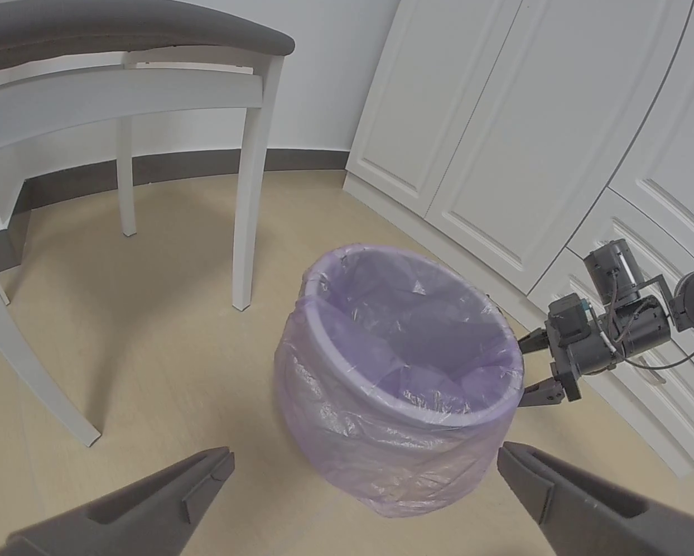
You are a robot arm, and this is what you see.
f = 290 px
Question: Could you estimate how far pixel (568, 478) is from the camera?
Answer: 4.8 centimeters

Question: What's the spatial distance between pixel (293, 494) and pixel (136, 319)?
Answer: 38.5 centimeters

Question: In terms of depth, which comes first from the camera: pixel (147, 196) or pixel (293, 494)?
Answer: pixel (293, 494)

